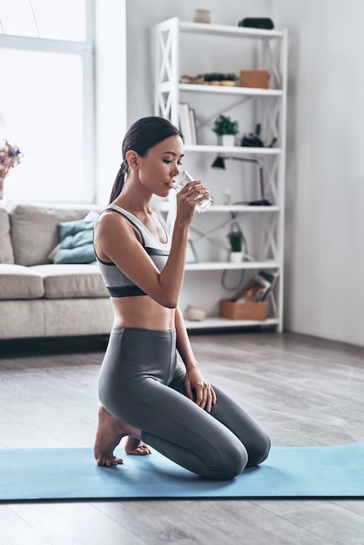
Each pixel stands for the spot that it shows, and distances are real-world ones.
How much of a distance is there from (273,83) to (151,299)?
3.85 m

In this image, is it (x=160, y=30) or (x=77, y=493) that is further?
(x=160, y=30)

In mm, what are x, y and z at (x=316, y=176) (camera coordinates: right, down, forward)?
(896, -641, 5734)

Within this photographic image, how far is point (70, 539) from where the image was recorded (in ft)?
6.59

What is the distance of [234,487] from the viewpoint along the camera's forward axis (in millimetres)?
2377

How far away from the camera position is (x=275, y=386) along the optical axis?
3980 millimetres

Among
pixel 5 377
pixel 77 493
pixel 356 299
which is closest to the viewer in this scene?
pixel 77 493

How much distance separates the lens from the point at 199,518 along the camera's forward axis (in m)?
2.15

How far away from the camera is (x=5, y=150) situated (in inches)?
219

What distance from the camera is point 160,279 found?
94.7 inches

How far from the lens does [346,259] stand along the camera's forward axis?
215 inches

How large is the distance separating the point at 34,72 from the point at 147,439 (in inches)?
161

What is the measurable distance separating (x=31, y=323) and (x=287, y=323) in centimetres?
202

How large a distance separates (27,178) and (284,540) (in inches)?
172

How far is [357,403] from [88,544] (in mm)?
1888

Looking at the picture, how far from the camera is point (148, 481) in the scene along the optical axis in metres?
2.43

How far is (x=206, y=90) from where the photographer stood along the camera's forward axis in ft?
18.3

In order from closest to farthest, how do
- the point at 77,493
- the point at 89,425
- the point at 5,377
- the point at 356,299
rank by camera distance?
the point at 77,493 → the point at 89,425 → the point at 5,377 → the point at 356,299

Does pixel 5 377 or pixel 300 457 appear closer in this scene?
pixel 300 457

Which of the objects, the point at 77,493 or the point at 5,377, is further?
the point at 5,377

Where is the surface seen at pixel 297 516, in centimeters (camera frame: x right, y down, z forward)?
(29, 62, 217)

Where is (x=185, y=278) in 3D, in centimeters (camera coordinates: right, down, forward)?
(3, 4, 593)

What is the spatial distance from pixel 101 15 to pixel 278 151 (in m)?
1.55
